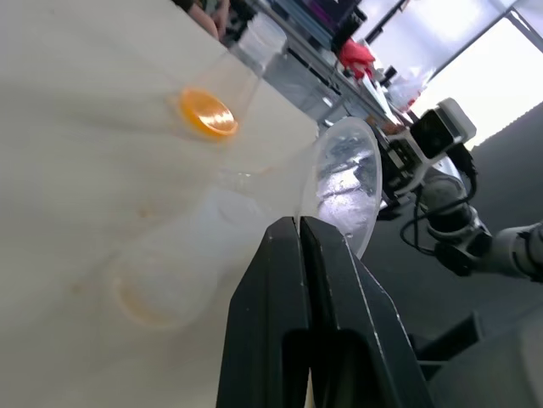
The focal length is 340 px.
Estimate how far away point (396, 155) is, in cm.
38.6
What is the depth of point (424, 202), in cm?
46.6
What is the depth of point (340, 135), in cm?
16.8
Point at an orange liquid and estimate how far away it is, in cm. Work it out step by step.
Position in the image: (208, 115)
Endpoints: (181, 92), (231, 135)
Size in pixels = √((231 - 181)² + (135 - 92)²) = 66 px
Physical size ≈ 9.3 cm
Distance from the camera = focal length × physical size / size in pixels = 340 × 9.3 / 66 = 47.9 cm
